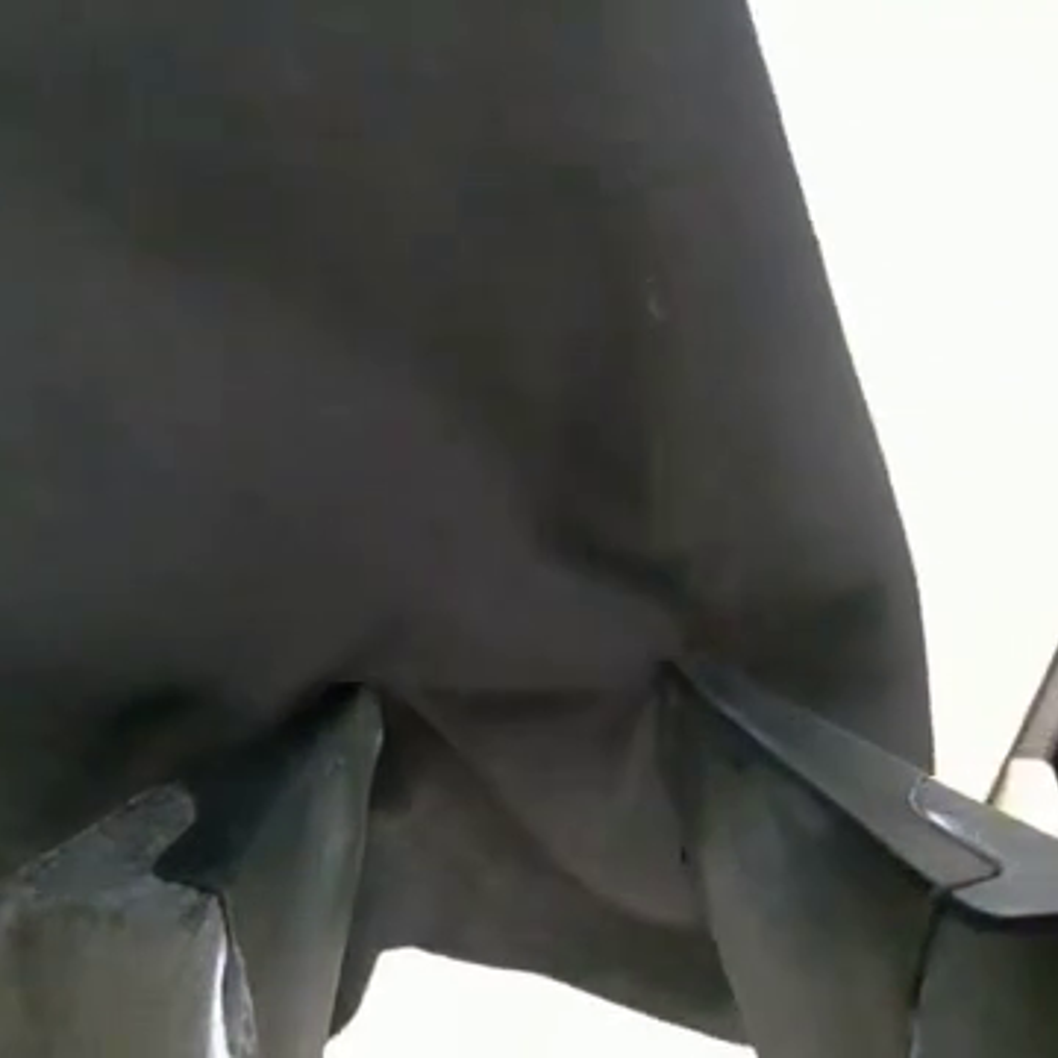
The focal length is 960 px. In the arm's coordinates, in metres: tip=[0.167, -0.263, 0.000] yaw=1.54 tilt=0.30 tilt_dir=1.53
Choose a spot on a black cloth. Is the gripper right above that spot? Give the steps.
Black cloth: at (498, 747)
Spot straight below the gripper: (507, 704)
Gap right in the image ≈ -0.002 m
Gap up in the image ≈ -0.004 m
Image right, in the arm's axes = (cos(yaw), sin(yaw)) = (cos(1.54), sin(1.54)) = (0.031, 1.000)
Image up, in the arm's axes = (-sin(yaw), cos(yaw)) = (-1.000, 0.031)
Move = gap right * image right + gap up * image up = -0.002 * (0.031, 1.000) + (-0.004) * (-1.000, 0.031) = (0.004, -0.002) m
New position = tip + move = (0.167, -0.263) + (0.004, -0.002) = (0.171, -0.265) m
Length of the move = sqrt(0.004^2 + (-0.002)^2) = 0.004 m
Lined up (within 0.02 m)? 0.004 < 0.02, so yes
